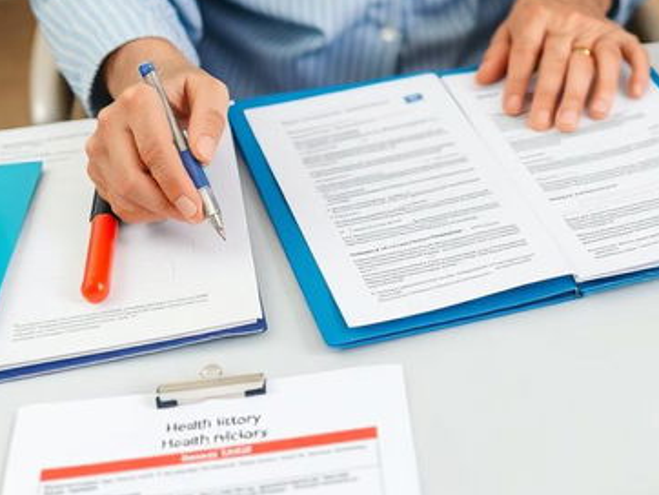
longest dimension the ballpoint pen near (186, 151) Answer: 0.4 feet.
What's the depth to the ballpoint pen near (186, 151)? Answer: 4.6 feet.
